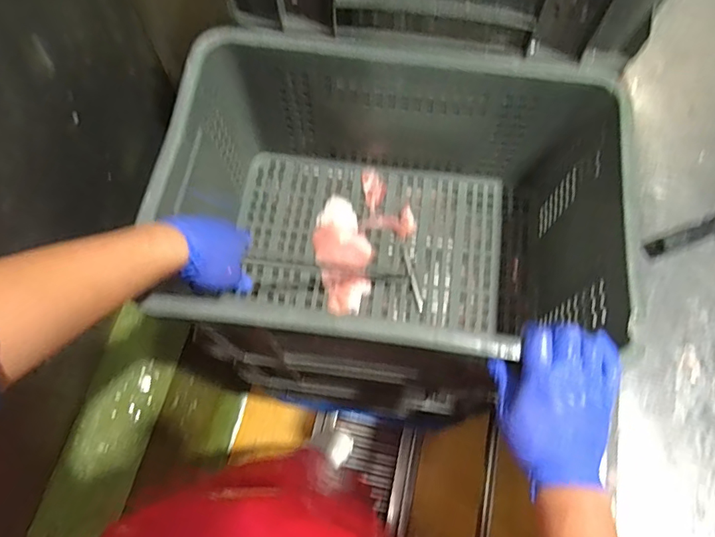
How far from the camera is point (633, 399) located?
23.85 inches

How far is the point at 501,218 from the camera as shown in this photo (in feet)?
2.532

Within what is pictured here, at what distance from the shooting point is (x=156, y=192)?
1.674ft

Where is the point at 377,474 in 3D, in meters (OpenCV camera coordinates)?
(0.054, 0.563, 1.319)

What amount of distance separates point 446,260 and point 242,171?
34.7 cm

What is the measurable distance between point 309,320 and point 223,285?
96 mm

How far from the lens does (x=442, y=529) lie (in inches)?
49.20

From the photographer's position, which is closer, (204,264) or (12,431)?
(204,264)

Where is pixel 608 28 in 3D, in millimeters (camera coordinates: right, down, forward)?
(276, -264, 531)

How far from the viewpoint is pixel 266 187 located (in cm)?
79.1

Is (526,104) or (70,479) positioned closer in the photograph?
(526,104)

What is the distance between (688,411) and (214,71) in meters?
0.721

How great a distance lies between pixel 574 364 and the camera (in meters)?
0.435

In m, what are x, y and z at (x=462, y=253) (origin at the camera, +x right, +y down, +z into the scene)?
(0.164, -0.023, 0.752)

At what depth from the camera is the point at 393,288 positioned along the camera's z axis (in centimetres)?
73.4

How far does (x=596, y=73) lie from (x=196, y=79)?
47.4 cm

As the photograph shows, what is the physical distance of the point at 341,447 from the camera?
4.366 feet

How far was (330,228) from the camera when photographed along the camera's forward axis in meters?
0.753

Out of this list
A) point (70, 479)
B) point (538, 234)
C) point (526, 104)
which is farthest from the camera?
point (70, 479)

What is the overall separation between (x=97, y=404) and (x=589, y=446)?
32.81 inches

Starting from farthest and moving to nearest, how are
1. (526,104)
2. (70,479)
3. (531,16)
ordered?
(70,479)
(526,104)
(531,16)

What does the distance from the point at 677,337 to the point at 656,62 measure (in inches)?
18.84

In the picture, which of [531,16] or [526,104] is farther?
[526,104]
